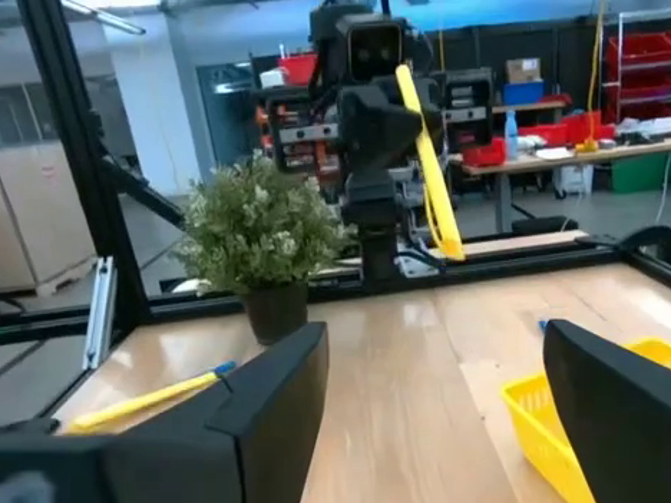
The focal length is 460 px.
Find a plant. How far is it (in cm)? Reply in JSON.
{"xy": [263, 238], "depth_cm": 47.6}
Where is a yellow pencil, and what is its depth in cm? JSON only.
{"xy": [128, 407], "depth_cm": 44.5}
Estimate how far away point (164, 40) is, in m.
4.546
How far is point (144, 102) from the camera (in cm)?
464.8
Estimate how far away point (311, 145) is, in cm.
38.5
